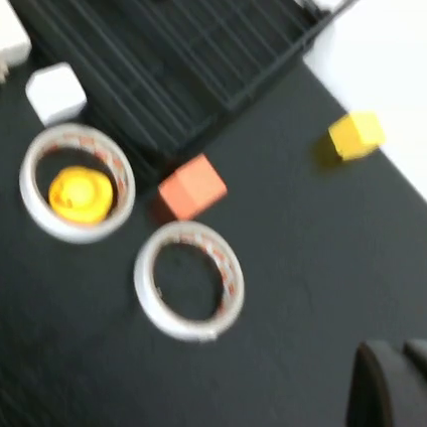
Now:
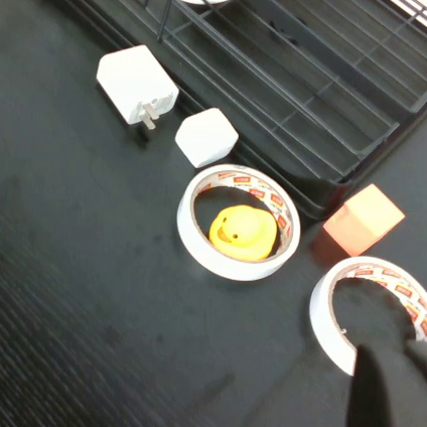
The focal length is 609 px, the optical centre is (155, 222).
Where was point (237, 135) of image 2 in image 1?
[85, 96]
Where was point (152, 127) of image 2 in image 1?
[2, 80]
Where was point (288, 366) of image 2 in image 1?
[109, 320]
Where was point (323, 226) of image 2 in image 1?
[158, 190]
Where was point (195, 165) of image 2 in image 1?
[43, 123]
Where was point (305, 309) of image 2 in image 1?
[132, 269]
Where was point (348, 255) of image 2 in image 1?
[177, 218]
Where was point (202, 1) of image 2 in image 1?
out of view
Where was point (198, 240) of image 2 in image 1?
[37, 202]
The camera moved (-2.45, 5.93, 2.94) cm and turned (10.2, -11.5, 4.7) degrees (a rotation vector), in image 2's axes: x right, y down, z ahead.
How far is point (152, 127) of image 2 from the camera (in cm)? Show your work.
Same point in image 1: (2, 80)
Lens distortion: small
With the camera's turn undone = (2, 80) rotated by (-10.2, 11.5, -4.7) degrees = (123, 201)
Disparity in y = 201 - 127 = 74 px
Pixels from centre = 201 - 222 = -21 px
Depth = (focal length * move down - pixels from centre * move ahead) / disparity = (609 * 5.93 - (-21) * 2.94) / 74 = (3611.37 - (-61.74)) / 74 = 3673.11 / 74 = 49.6 cm
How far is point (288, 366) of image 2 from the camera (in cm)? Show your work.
Same point in image 1: (109, 320)
Lens distortion: small
With the camera's turn undone = (109, 320) rotated by (-10.2, 11.5, -4.7) degrees = (246, 436)
Disparity in y = 436 - 366 = 70 px
Pixels from centre = 436 - 222 = 214 px
Depth = (focal length * move down - pixels from centre * move ahead) / disparity = (609 * 5.93 - 214 * 2.94) / 70 = (3611.37 - 629.16) / 70 = 2982.21 / 70 = 42.6 cm
